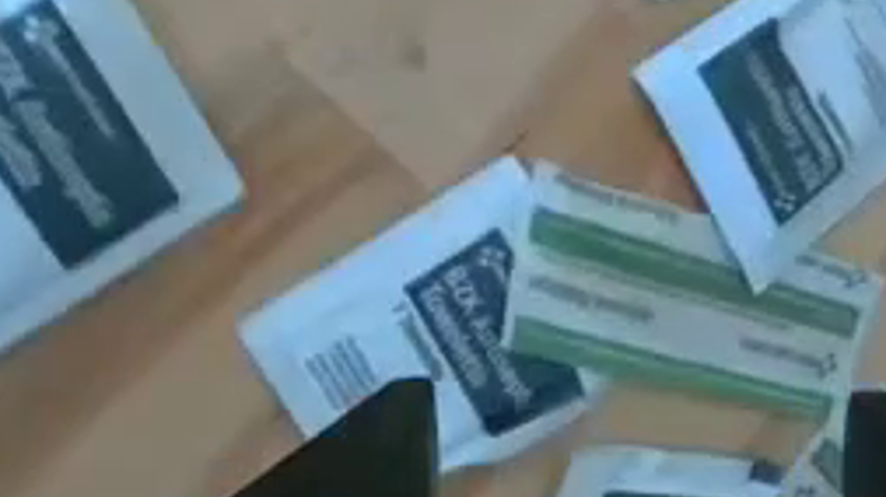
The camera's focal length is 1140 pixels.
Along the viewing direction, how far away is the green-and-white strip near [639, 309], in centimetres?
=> 21.7 cm.
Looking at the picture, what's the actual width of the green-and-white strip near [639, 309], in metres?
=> 0.032 m.
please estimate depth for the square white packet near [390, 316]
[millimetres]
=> 195 mm.
